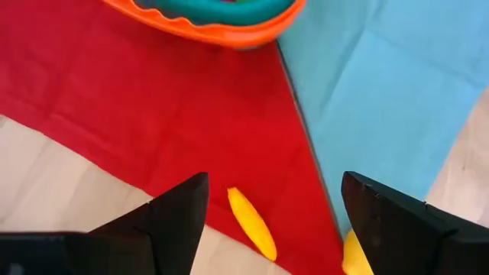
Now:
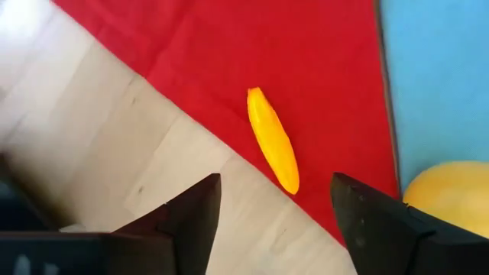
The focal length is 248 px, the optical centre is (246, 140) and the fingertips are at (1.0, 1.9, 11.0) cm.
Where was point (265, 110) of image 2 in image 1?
[243, 201]
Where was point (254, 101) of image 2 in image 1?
[234, 196]
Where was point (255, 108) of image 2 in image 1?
[235, 201]
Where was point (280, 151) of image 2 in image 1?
[258, 230]
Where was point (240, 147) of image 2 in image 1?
[228, 231]
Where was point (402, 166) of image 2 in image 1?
[340, 229]
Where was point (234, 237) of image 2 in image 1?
out of view
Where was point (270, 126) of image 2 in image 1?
[248, 213]
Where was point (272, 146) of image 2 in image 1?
[252, 227]
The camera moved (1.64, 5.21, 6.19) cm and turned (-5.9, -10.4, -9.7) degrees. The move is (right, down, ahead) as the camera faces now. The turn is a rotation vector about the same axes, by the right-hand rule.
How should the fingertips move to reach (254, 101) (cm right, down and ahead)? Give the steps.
Same point in image 1: (234, 196)
Lens distortion: small
Corrected for the turn = (234, 196) rotated by (5.9, 10.4, 9.7) degrees = (272, 171)
Disparity in y = 171 - 101 = 70 px
Pixels from centre = 171 - 140 = 31 px
Depth = (focal length * move down - pixels from centre * move ahead) / disparity = (248 * 5.21 - 31 * 6.19) / 70 = (1292.08 - 191.89) / 70 = 1100.19 / 70 = 15.7 cm
Right of the camera = (x - centre x) * depth / focal length = (254 - 246) * 15.7 / 248 = 0.5 cm
Down from the camera = (y - centre y) * depth / focal length = (101 - 140) * 15.7 / 248 = -2.5 cm
From the fingertips = (right, down, depth) - fingertips = (0.5, -2.5, 15.7) - (1.0, 1.9, 11.0) = (-0.5, -4.4, 4.7) cm
Would closing now pinch that exact spot? no
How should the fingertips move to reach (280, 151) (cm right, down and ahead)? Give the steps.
Same point in image 1: (258, 230)
Lens distortion: small
Corrected for the turn = (258, 230) rotated by (5.9, 10.4, 9.7) degrees = (289, 208)
Disparity in y = 208 - 151 = 57 px
Pixels from centre = 208 - 140 = 68 px
Depth = (focal length * move down - pixels from centre * move ahead) / disparity = (248 * 5.21 - 68 * 6.19) / 57 = (1292.08 - 420.92) / 57 = 871.16 / 57 = 15.3 cm
Right of the camera = (x - centre x) * depth / focal length = (280 - 246) * 15.3 / 248 = 2.1 cm
Down from the camera = (y - centre y) * depth / focal length = (151 - 140) * 15.3 / 248 = 0.7 cm
From the fingertips = (right, down, depth) - fingertips = (2.1, 0.7, 15.3) - (1.0, 1.9, 11.0) = (1.1, -1.2, 4.3) cm
Would closing now pinch that exact spot? no
